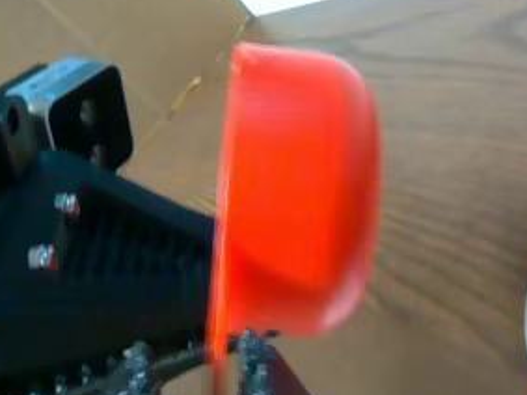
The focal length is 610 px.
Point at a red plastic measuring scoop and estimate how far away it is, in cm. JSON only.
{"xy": [300, 157], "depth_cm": 10.2}
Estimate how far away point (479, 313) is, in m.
0.327
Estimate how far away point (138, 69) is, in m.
0.939
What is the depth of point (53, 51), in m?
0.889
